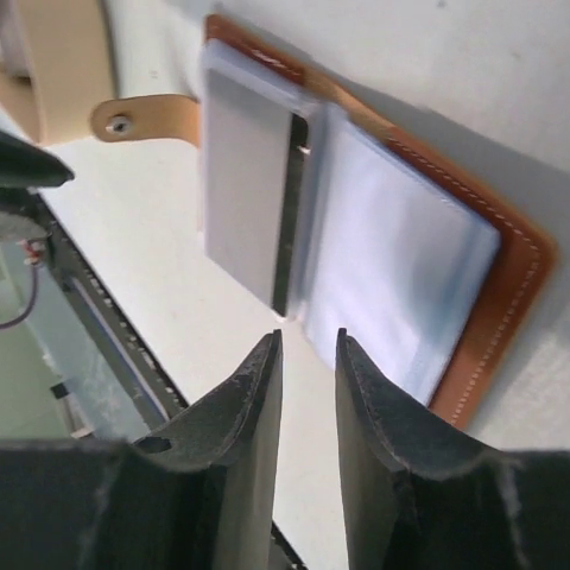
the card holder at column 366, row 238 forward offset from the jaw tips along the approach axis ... 0.028 m.
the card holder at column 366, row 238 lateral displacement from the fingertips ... Right 0.018 m.
